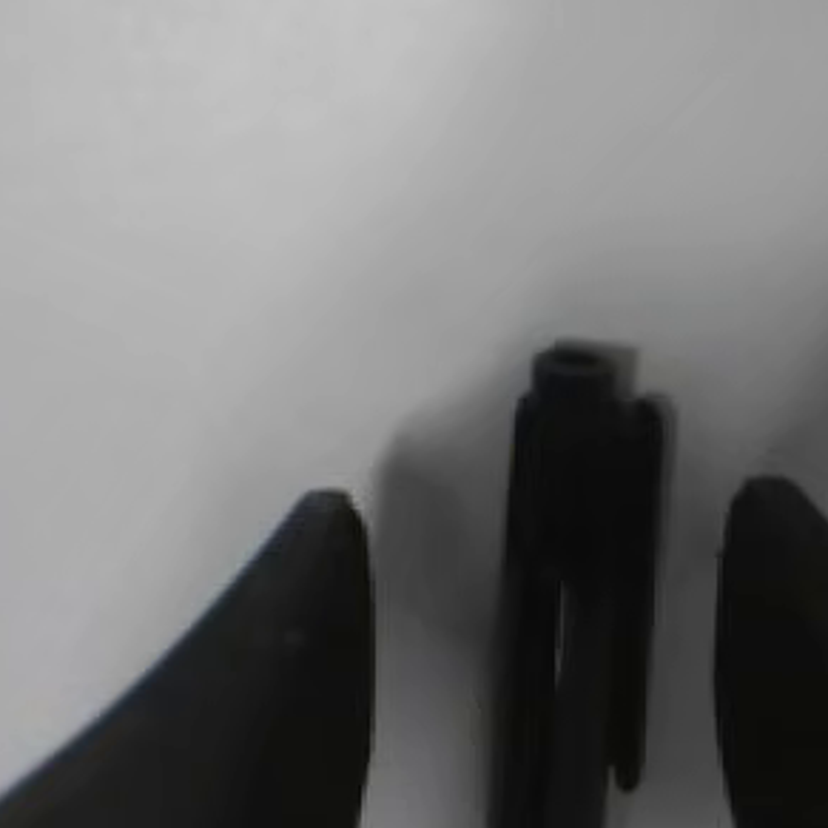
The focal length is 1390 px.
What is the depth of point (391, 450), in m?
0.126
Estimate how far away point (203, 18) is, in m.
0.116
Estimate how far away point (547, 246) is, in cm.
11.9
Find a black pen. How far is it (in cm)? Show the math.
Position in the image: (570, 667)
Edge pixels: (493, 684), (646, 697)
Size in pixels = √((646 - 493)² + (697 - 684)²) = 154 px
Real size ≈ 1.4 cm
Depth = focal length · real size / size in pixels = 1390 · 1.4 / 154 = 12.6 cm
